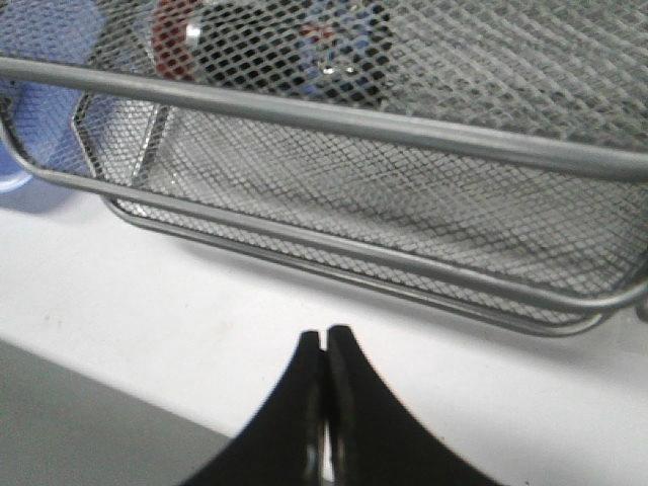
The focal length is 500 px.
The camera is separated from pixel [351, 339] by 105 mm.
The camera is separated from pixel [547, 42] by 106 mm.
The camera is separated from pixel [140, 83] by 129 mm.
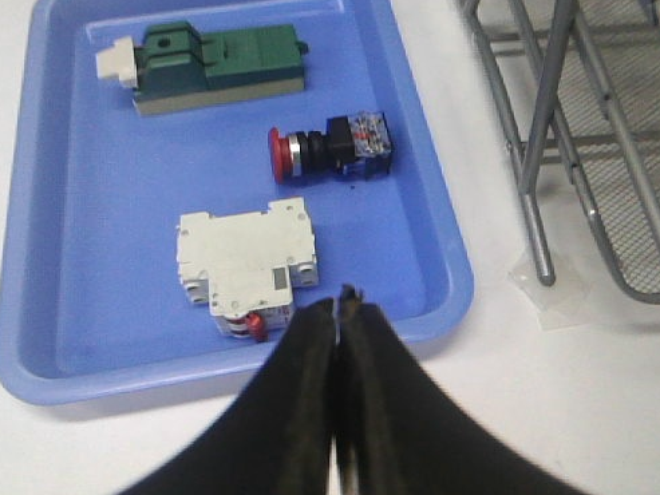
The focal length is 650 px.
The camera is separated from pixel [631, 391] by 369 mm.
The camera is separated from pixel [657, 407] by 364 mm.
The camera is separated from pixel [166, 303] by 393 mm.
